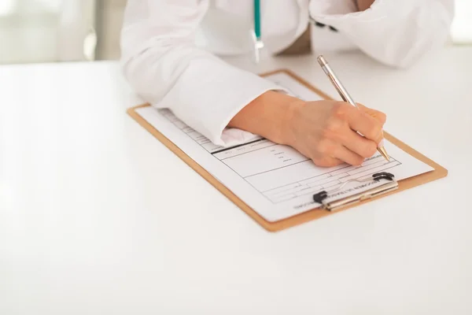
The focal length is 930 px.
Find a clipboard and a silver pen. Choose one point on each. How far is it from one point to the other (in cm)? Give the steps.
Clipboard: at (308, 213), depth ≈ 97.4 cm
Silver pen: at (345, 96), depth ≈ 106.3 cm
Offset across the image ≈ 13.7 cm
Depth offset = 106.3 - 97.4 = 8.9 cm
Straight-line distance = sqrt(offset across the image^2 + depth offset^2) = sqrt(13.7^2 + 8.9^2) = 16.3 cm
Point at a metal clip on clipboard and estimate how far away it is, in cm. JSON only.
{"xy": [358, 196], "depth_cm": 99.3}
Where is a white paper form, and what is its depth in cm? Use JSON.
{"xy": [275, 164], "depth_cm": 105.3}
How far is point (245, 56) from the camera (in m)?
1.338
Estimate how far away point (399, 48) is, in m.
1.278
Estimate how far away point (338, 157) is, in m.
1.036
